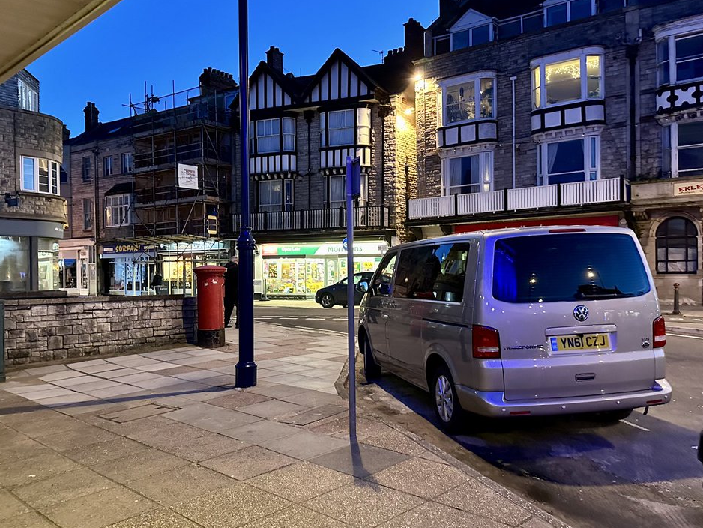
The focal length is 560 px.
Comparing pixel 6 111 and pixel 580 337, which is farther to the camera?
pixel 6 111

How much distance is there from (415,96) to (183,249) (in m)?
17.0

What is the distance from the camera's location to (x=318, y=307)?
85.9 ft

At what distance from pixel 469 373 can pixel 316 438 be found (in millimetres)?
1547

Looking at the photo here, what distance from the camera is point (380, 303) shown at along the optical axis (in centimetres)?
772

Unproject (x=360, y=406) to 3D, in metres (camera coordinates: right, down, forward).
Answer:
(0.11, 1.73, 6.80)

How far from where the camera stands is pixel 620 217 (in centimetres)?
2376

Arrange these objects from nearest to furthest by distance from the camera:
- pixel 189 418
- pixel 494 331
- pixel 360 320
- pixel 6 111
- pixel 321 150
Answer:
pixel 494 331 < pixel 189 418 < pixel 360 320 < pixel 6 111 < pixel 321 150

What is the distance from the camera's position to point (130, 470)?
4.43 metres

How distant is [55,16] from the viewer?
4.92 m

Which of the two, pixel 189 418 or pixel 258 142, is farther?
pixel 258 142

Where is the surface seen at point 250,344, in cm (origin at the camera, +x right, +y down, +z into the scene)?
(-138, 110, 760)

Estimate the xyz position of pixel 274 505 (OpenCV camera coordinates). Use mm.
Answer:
(-523, 1635, 3765)

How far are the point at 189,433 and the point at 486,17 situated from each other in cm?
2787

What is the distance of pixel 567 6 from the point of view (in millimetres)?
26441

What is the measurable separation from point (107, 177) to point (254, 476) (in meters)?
40.6

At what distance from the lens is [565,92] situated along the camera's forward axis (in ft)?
83.6

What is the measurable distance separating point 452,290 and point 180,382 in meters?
4.33

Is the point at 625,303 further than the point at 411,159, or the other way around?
the point at 411,159

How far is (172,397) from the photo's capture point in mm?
6979

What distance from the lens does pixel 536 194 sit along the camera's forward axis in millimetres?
25327

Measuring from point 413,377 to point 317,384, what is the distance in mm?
1753

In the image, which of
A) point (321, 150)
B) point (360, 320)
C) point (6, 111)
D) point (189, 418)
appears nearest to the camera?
point (189, 418)
